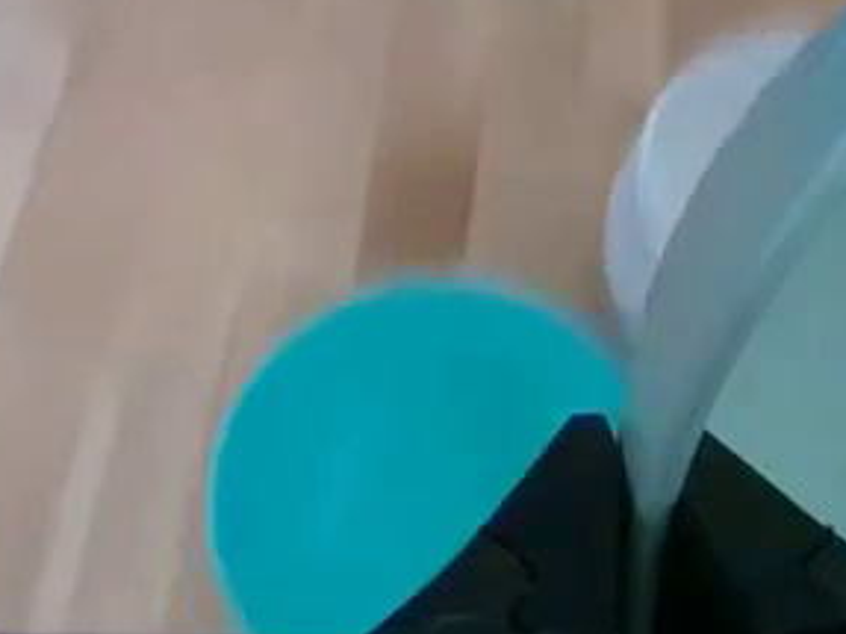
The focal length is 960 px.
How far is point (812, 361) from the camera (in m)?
0.116
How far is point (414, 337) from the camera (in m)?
0.350
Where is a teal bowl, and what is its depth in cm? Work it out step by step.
Position in the image: (402, 408)
Edges: (218, 580), (538, 304)
Apparent size = sqrt((538 - 218)^2 + (580 - 304)^2) = 423 px
Actual size ≈ 14.2 cm
Distance = focal length * actual size / apparent size = 960 * 14.2 / 423 = 32.2 cm
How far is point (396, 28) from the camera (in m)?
0.478
